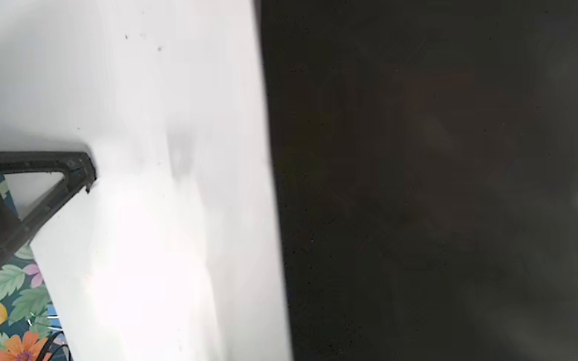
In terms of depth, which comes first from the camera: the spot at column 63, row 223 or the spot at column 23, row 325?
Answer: I'd say the spot at column 63, row 223.
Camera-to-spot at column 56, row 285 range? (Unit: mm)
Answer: The camera is 300 mm from the spot at column 56, row 285.
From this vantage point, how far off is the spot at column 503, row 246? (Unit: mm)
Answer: Close to 93 mm.
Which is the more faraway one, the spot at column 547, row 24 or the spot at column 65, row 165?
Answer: The spot at column 65, row 165 sits farther back.
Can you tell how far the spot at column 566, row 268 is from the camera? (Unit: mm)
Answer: I'd estimate 85 mm.
